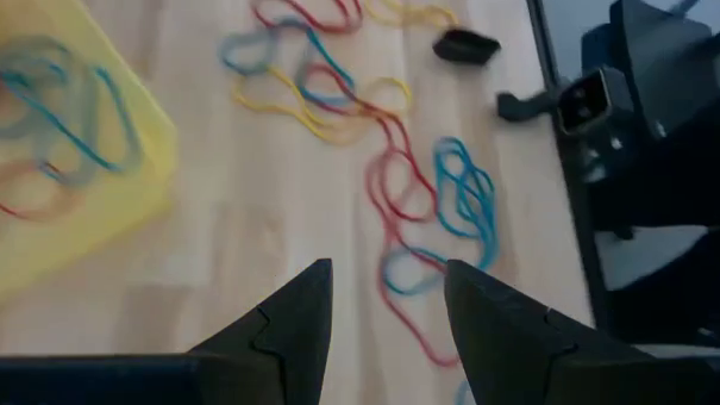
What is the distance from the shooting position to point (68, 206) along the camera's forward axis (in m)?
0.202

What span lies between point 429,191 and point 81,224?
21.3 centimetres

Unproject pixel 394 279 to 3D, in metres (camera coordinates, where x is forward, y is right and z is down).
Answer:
(0.250, 0.022, 0.050)

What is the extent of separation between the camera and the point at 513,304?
3.01 inches

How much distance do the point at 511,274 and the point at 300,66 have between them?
214mm

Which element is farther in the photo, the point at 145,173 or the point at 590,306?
the point at 590,306

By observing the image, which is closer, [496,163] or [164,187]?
[164,187]

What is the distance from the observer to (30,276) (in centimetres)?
18.7

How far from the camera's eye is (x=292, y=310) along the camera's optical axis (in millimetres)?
73

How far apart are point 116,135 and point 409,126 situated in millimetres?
193

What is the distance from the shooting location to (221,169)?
0.776 ft

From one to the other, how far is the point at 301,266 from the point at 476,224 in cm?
13.2

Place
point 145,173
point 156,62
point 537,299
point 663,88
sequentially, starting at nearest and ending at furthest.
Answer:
point 145,173 < point 156,62 < point 537,299 < point 663,88

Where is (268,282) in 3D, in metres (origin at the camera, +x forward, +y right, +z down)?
(0.224, -0.054, 0.047)

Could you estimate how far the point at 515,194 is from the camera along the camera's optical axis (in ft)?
0.995

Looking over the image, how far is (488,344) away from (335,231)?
174 mm

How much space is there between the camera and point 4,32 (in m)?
0.218

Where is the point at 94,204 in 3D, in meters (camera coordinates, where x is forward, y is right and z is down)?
(0.206, -0.144, 0.001)

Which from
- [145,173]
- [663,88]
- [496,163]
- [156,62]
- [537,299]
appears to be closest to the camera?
[145,173]

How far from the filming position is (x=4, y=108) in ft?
0.675

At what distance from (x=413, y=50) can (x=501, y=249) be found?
17.2 centimetres

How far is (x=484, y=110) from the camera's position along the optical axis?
320 millimetres

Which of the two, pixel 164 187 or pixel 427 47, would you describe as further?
pixel 427 47
